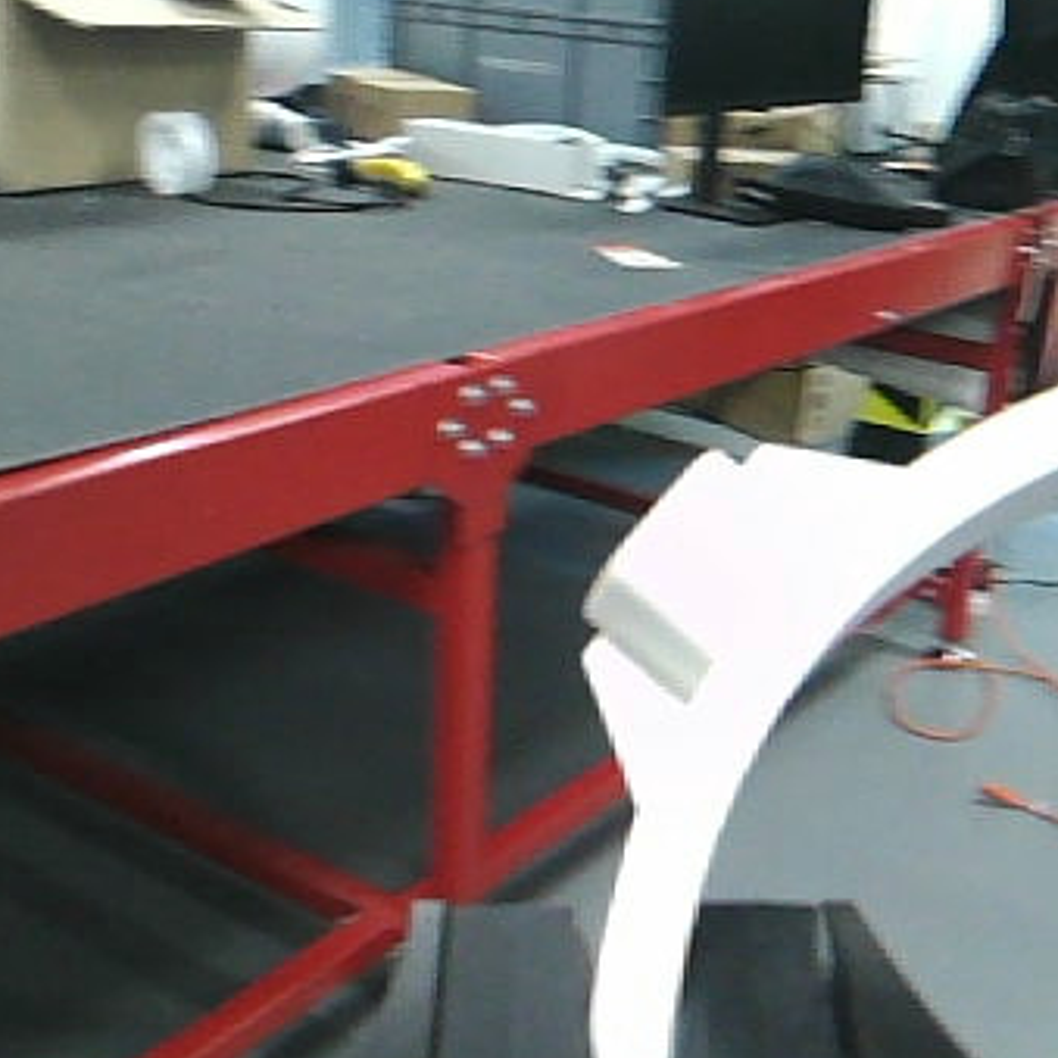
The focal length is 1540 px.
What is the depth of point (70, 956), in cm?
177.0
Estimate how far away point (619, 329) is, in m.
1.547
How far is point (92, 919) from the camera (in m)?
1.835
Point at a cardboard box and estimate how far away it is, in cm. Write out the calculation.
Location: (372, 101)
Opposite edges: (326, 104), (475, 104)
Span in the image = 475 - 326 = 149 px
Physical span ≈ 25.5 cm
Distance from the camera = focal length × physical span / span in the image = 1540 × 25.5 / 149 = 263.6 cm
